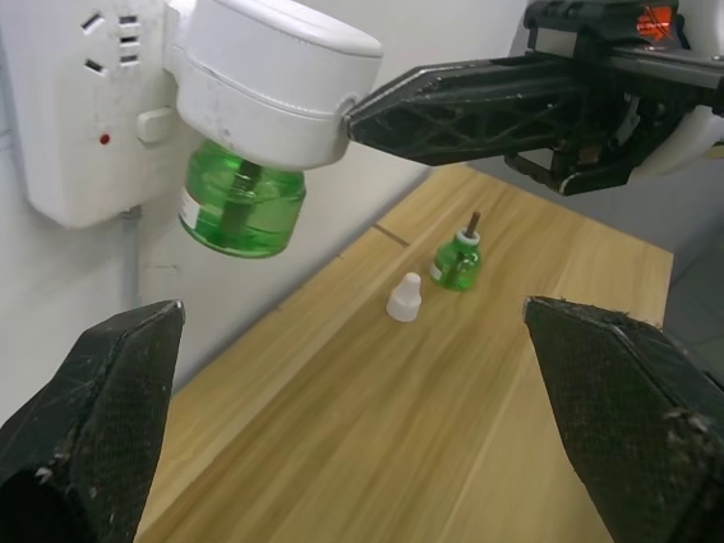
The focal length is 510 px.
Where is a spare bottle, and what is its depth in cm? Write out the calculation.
Position in the image: (459, 258)
Edge pixels: (440, 246), (479, 253)
Span in the image = sqrt((479 - 440)^2 + (253 - 246)^2) = 40 px
True span ≈ 3.6 cm
Depth = focal length * true span / span in the image = 510 * 3.6 / 40 = 45.9 cm
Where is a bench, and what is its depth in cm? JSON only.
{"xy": [418, 455], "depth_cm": 33.6}
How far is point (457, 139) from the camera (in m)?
0.149
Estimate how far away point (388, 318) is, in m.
0.433
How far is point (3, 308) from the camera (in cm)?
20.6
